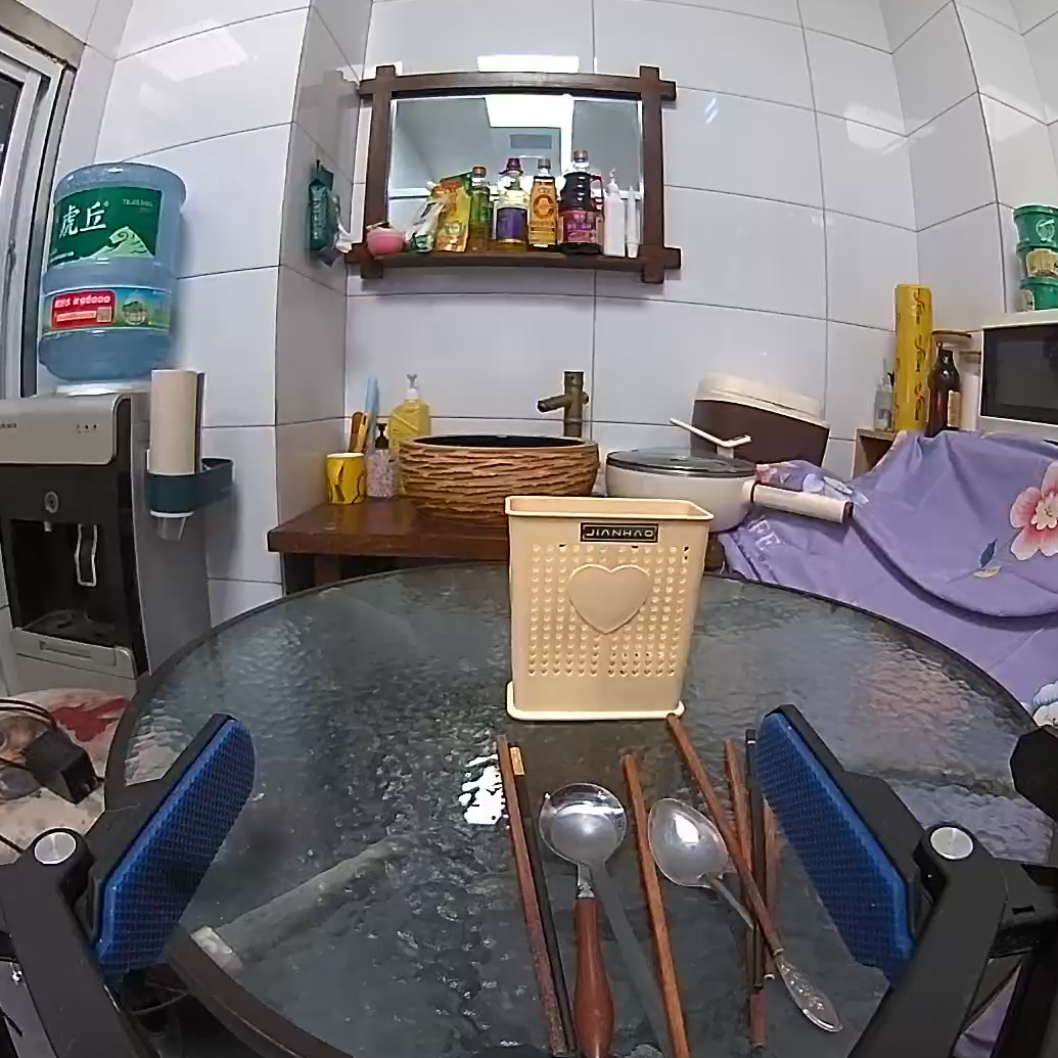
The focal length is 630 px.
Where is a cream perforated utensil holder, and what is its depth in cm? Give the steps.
Pixel: (606, 614)
Edges: (510, 608), (696, 608)
Apparent size = 696 − 510 = 186 px
Physical size ≈ 13.2 cm
Distance = focal length × physical size ÷ apparent size = 630 × 13.2 ÷ 186 = 44.7 cm
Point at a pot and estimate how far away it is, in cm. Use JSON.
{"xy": [676, 481], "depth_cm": 101.3}
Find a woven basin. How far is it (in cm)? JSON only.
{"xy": [496, 470], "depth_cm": 104.6}
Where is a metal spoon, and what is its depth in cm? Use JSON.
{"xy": [711, 880], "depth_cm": 26.8}
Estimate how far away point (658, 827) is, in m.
0.293
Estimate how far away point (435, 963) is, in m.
0.225
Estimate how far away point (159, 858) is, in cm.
7.5
